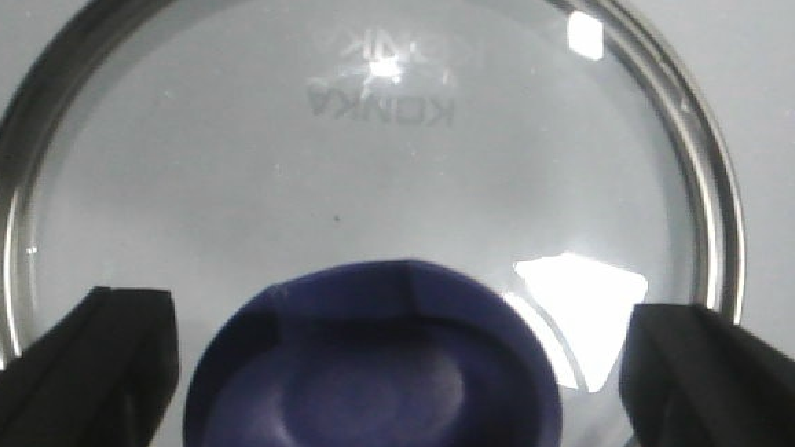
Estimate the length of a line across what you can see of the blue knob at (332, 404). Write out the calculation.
Physical size: about 6.1 cm
Opposite edges: (186, 404), (560, 404)
Apparent size = 560 - 186 = 374 px
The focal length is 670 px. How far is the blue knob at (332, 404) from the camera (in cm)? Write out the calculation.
Depth = focal length * physical size / apparent size = 670 * 6.1 / 374 = 10.9 cm
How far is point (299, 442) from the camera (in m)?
0.115
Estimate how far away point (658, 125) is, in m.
0.160
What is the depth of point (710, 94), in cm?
15.9
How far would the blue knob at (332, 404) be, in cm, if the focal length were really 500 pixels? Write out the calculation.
Depth = focal length * physical size / apparent size = 500 * 6.1 / 374 = 8.2 cm
